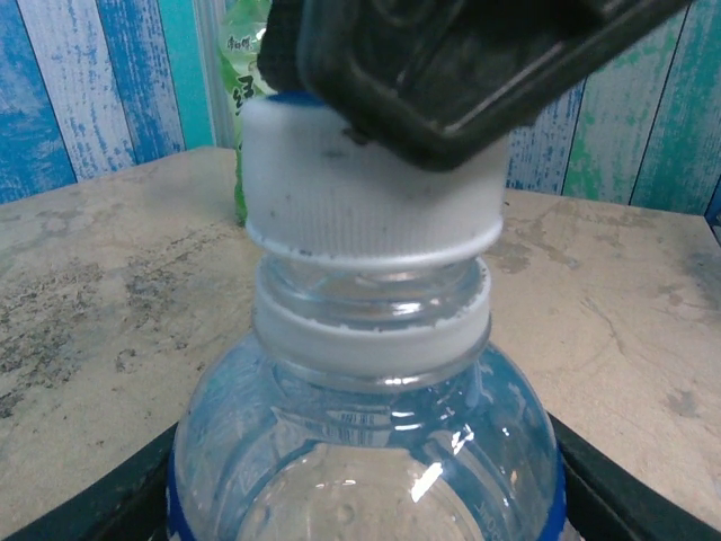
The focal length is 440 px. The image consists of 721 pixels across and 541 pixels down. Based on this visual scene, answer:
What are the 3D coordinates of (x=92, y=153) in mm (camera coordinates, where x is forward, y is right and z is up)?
(585, -362, 157)

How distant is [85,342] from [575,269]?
362 millimetres

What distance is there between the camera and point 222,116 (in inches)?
29.61

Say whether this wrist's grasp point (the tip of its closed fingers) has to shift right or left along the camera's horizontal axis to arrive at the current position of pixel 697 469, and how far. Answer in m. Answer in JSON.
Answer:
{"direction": "right", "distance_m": 0.150}

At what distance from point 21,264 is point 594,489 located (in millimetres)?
440

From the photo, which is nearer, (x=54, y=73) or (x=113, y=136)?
(x=54, y=73)

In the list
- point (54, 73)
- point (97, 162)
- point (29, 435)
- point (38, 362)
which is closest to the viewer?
point (29, 435)

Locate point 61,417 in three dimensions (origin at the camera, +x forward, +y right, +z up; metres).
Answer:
(0.219, -0.152, -0.074)

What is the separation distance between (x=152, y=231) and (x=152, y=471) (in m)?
0.404

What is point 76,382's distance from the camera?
24.1cm

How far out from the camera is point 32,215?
457mm

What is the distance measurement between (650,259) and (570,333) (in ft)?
0.508

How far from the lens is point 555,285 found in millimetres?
337

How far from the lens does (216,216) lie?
458 millimetres

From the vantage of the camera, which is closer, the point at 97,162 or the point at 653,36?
the point at 653,36

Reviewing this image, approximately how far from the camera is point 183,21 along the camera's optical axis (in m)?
0.669

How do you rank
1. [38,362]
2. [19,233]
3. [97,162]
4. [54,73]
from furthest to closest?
[97,162]
[54,73]
[19,233]
[38,362]

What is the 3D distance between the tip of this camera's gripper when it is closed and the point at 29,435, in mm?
202

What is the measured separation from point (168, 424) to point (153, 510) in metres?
0.169

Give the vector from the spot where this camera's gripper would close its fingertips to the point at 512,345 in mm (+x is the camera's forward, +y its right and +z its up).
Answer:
(178, 93, -13)

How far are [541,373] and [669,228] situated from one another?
300 mm

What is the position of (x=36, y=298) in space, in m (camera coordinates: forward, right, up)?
(0.318, -0.238, -0.020)

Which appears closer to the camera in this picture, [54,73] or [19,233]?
[19,233]

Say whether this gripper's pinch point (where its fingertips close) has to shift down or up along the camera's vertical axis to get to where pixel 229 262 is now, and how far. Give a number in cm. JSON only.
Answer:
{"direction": "up", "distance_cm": 4.1}

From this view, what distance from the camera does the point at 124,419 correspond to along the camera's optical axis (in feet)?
0.718

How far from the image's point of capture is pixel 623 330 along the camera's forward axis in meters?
0.287

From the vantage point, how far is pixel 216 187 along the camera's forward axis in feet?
1.777
